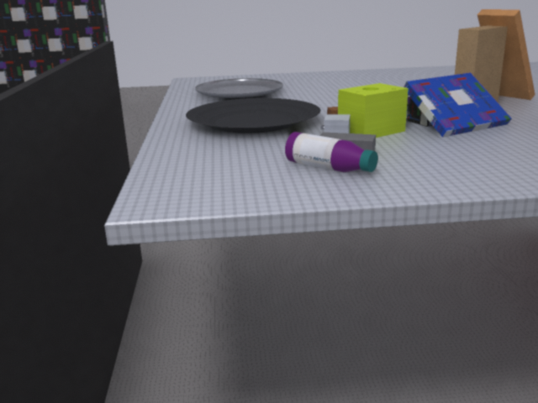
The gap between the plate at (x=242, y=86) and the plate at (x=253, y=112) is 89 mm.
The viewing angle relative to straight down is 68 deg.
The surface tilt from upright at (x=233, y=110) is 73 deg.
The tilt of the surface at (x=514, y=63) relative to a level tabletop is 58 deg.
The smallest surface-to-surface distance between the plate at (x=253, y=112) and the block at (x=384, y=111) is 49 mm.
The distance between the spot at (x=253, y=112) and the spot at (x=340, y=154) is 432 mm.
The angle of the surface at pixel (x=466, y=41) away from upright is 0 deg.
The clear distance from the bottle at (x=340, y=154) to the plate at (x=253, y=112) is 122 mm.
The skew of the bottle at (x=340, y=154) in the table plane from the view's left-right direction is 39 deg.
